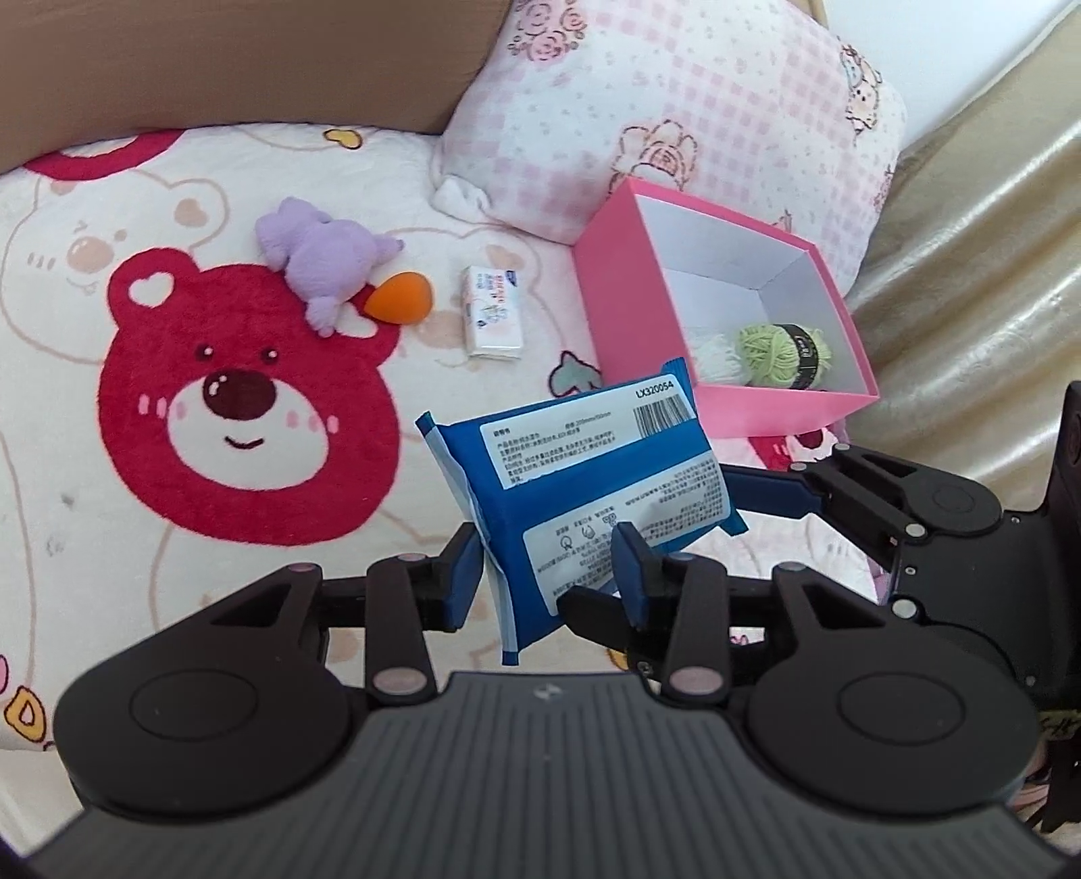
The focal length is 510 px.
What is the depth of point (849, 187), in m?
0.550
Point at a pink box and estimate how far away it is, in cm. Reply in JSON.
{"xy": [636, 245], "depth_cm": 38.8}
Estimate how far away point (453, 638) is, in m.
0.298
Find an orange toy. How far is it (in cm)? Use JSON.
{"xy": [403, 297], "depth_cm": 36.2}
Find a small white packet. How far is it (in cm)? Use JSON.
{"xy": [490, 297], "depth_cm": 40.5}
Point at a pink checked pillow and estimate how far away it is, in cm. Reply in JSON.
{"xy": [741, 105], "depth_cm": 44.9}
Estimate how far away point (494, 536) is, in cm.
14.8
